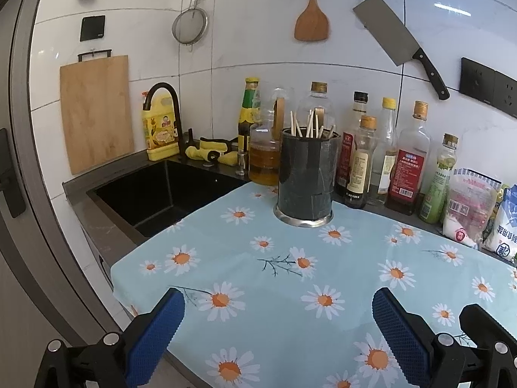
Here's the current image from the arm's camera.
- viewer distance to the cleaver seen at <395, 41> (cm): 35.0
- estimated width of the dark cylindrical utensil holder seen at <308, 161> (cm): 9.7
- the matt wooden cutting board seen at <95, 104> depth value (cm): 49.7
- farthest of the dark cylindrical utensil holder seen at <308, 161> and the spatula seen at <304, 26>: spatula
